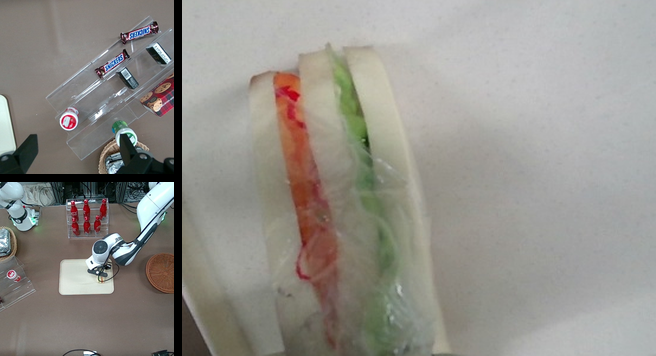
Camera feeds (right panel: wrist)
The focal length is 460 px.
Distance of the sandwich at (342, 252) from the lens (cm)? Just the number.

12.1

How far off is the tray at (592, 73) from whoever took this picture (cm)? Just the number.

17.9

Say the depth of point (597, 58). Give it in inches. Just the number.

7.0

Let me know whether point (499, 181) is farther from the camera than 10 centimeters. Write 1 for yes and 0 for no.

1

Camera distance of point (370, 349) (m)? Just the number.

0.111

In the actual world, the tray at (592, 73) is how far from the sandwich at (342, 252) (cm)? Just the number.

12.0

